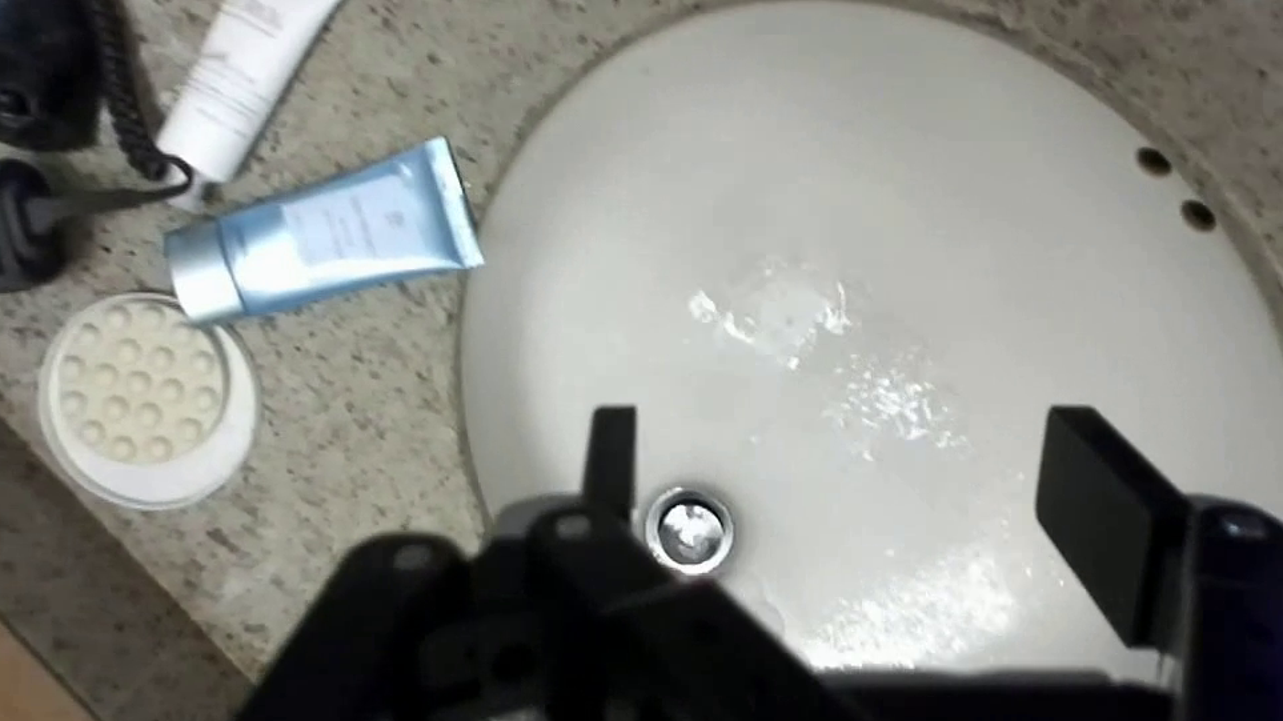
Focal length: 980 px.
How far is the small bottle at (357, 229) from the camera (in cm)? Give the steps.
Real size ~ 12.1 cm
Edges: (172, 283), (465, 199)
Size in the image = sqrt((465 - 172)**2 + (283 - 199)**2) = 305 px
Depth = focal length * real size / size in the image = 980 * 12.1 / 305 = 38.9 cm
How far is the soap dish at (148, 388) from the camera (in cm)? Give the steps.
Real size ~ 9.1 cm
Edges: (39, 401), (257, 401)
Size in the image = 257 - 39 = 218 px
Depth = focal length * real size / size in the image = 980 * 9.1 / 218 = 40.9 cm
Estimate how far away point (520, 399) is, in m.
0.428
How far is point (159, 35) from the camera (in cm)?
40.4
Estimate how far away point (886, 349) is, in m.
0.425
